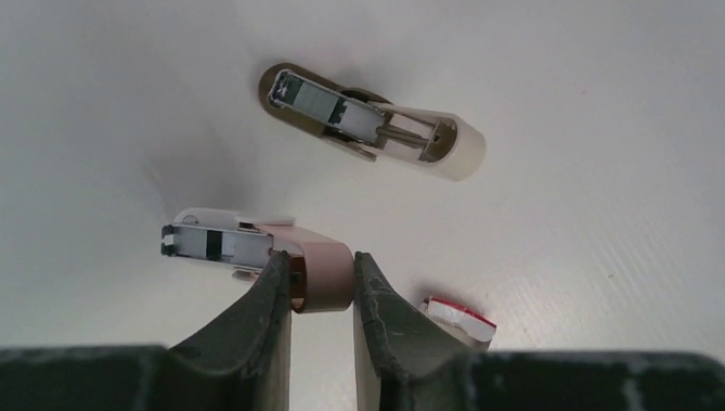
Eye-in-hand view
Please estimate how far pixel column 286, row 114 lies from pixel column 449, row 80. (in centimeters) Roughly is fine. 8
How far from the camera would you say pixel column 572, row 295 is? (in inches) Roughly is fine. 10
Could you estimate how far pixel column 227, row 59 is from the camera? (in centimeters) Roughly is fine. 23
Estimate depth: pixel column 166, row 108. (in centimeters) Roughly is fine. 22
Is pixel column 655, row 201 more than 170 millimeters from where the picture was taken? Yes
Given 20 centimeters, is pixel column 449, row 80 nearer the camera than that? No
